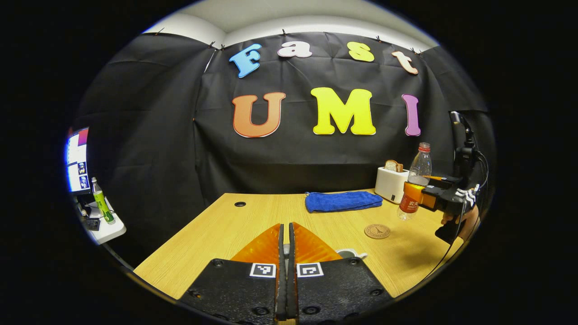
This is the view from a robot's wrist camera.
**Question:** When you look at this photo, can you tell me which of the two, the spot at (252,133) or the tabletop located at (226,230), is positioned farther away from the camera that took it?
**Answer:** The spot at (252,133).

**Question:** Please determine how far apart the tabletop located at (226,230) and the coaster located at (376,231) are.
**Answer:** 474 mm.

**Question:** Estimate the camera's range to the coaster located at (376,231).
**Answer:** 342 mm.

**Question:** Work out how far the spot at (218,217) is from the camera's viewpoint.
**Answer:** 465 mm.

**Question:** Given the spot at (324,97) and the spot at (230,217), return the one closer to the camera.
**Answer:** The spot at (230,217).

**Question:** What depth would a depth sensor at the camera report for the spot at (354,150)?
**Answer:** 677 mm.

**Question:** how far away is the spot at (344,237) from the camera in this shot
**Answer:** 350 mm.

